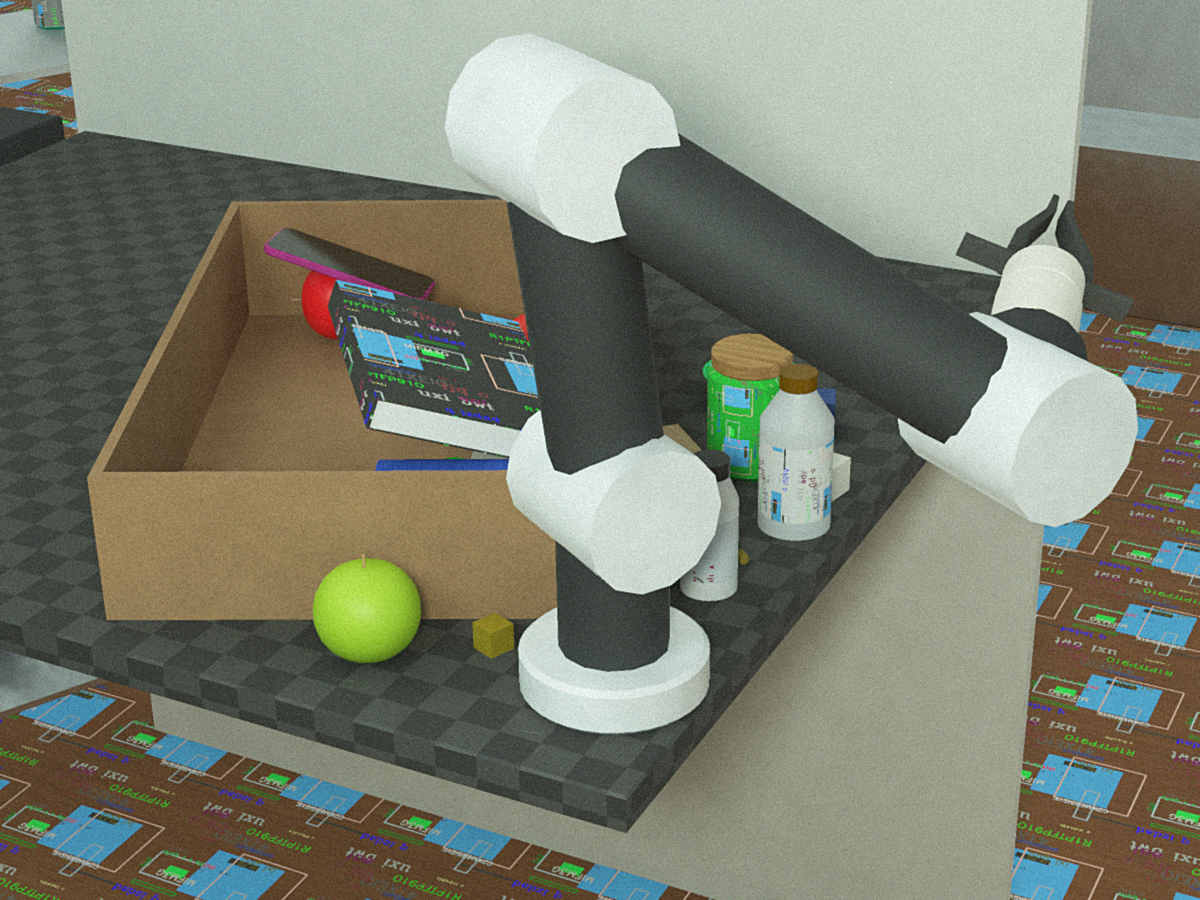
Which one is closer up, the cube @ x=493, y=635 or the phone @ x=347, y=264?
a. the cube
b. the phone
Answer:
a
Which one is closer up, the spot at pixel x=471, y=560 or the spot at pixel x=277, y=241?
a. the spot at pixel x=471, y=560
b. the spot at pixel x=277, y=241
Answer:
a
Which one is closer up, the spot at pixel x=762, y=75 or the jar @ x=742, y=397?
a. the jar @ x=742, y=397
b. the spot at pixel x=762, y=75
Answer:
a
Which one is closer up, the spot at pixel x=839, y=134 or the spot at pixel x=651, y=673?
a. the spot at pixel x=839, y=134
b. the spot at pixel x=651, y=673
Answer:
b
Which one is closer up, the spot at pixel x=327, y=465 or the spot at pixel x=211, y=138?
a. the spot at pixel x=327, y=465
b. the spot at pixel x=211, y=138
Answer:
a
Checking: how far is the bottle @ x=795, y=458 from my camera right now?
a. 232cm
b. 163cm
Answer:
b
